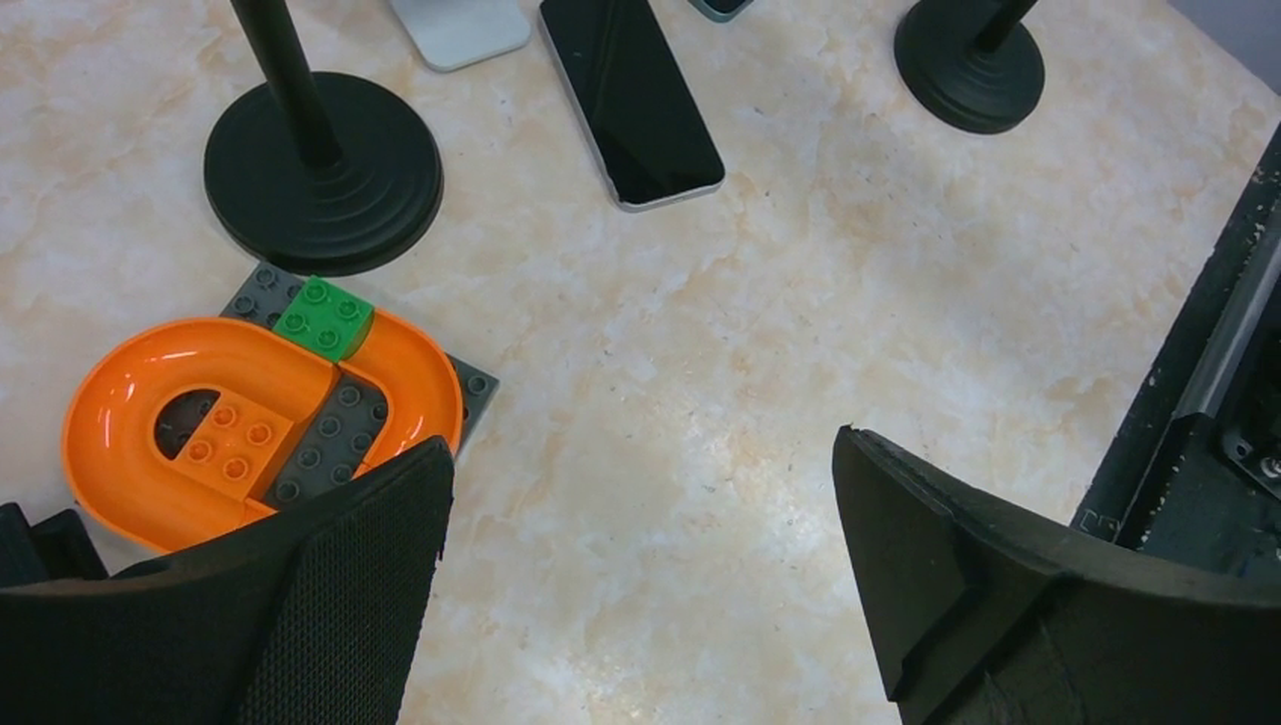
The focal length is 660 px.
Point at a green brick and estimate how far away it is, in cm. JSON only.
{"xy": [327, 317], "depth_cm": 29.2}
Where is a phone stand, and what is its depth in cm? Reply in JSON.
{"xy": [322, 154], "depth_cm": 31.2}
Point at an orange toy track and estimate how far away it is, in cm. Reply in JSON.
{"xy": [175, 502], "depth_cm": 25.9}
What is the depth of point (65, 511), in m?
0.269
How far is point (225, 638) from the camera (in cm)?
6.5
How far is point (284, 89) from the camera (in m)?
0.267
